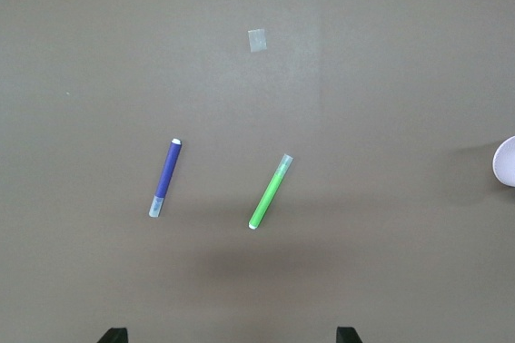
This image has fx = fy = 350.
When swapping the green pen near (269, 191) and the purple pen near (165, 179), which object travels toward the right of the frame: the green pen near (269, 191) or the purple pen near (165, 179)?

the purple pen

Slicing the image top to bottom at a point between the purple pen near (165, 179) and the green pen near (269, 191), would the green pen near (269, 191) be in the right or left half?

right

